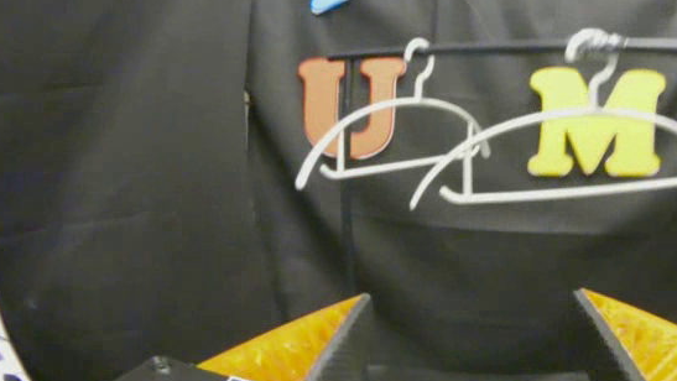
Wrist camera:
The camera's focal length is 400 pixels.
Hey, which is nearer the camera, the point at 186,113 or the point at 526,69?
=> the point at 526,69
Not the pixel distance, the real one: how far is the point at 526,69 from the point at 186,113?
=> ~0.833 metres
Estimate depth: the point at 251,137.
=> ~1.148 metres
Along the viewing direction, how far away is the point at 166,116?
=> ~0.904 metres
